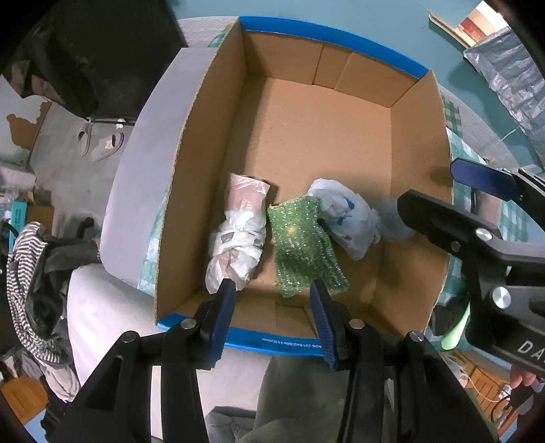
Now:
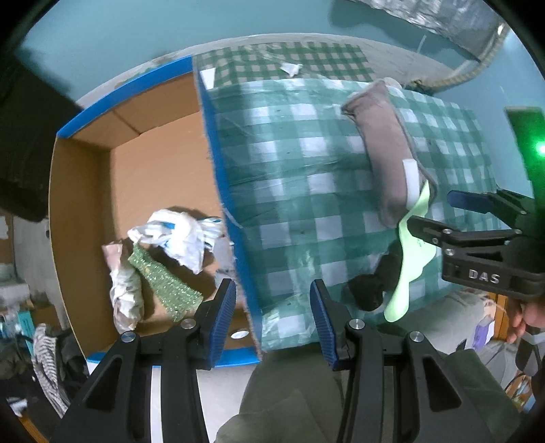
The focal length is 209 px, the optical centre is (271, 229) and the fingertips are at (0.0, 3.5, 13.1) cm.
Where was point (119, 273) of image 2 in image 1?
[252, 218]
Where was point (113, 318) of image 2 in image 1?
[207, 270]
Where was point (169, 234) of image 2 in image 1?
[348, 212]
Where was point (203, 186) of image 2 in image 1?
[369, 178]
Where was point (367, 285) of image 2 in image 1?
[445, 315]
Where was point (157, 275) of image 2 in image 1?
[309, 242]
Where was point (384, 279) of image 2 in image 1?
[455, 314]
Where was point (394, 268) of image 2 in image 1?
[462, 309]
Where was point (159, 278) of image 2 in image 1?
[311, 247]
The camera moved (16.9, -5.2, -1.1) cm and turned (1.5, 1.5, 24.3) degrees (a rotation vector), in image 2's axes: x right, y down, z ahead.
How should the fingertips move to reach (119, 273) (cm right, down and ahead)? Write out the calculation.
Match in image 1: (252, 218)
Lens distortion: too large to triangulate
Depth by eye: about 21.1 cm
Right of the camera: about -19.5 cm
Down from the camera: about 5.6 cm
Offset = (right, down, depth) - fingertips = (-19.5, 5.6, 21.1) - (0.0, 3.5, 13.1) = (-19.5, 2.1, 8.0) cm
Would closing now pinch that exact spot? no
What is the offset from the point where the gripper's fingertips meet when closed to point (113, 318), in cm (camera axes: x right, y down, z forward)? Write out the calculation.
Match in image 1: (207, 270)
Lens distortion: too large to triangulate
Depth by eye: about 20.3 cm
Right of the camera: about -21.3 cm
Down from the camera: about 12.0 cm
Offset = (right, down, depth) - fingertips = (-21.3, 12.0, 20.3) - (0.0, 3.5, 13.1) = (-21.3, 8.5, 7.2) cm
Would closing now pinch that exact spot? no
